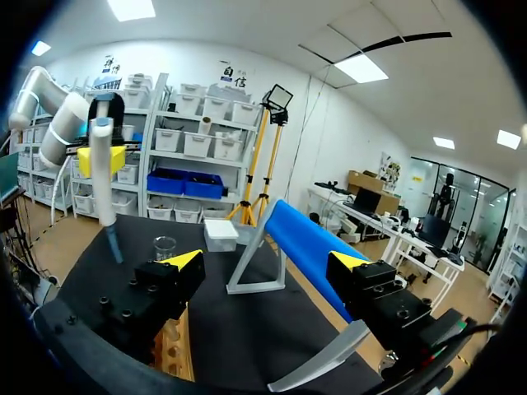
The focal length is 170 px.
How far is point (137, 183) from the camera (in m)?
1.597
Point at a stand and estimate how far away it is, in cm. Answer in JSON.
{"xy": [301, 243], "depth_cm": 25.1}
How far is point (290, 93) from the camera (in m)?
1.624
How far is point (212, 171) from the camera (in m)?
2.280
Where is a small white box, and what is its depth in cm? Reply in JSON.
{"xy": [220, 234], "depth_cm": 56.1}
